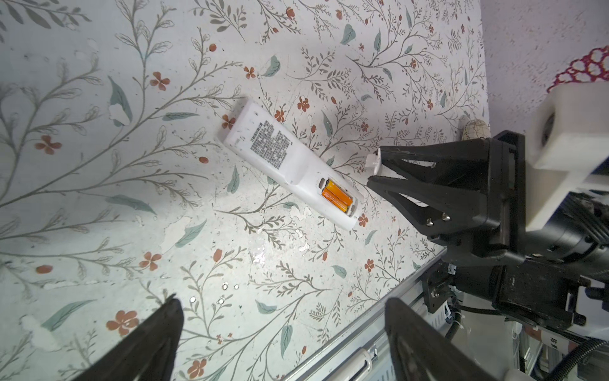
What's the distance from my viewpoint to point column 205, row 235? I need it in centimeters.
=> 19.8
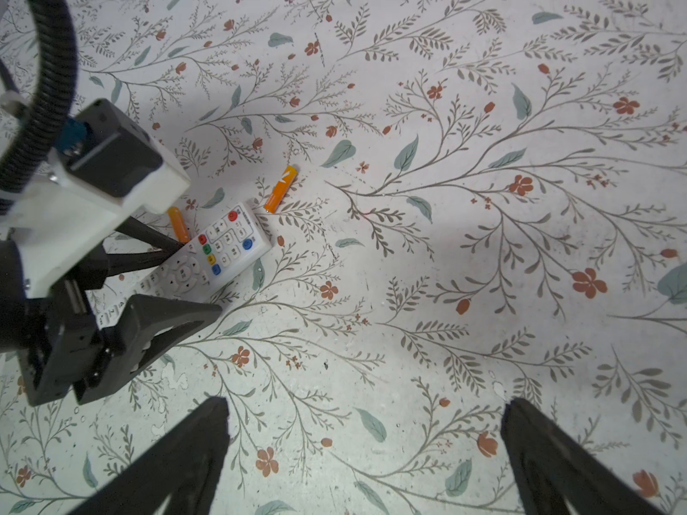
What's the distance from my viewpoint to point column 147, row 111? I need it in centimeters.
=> 35.7
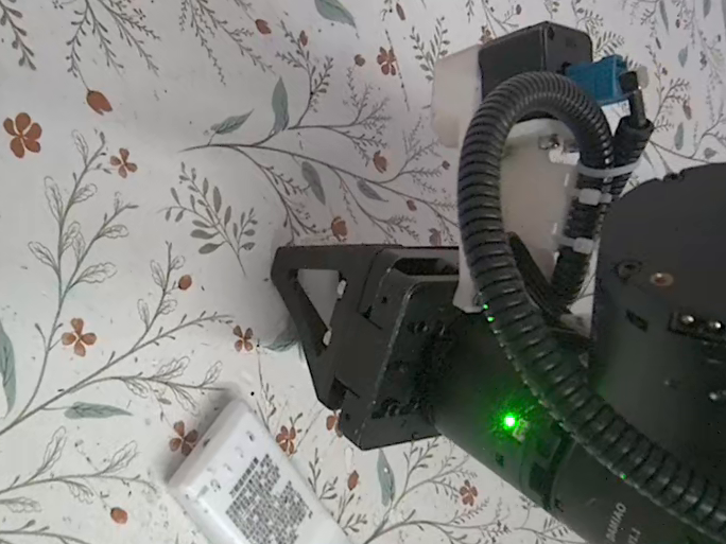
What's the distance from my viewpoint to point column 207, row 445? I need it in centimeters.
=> 28.7
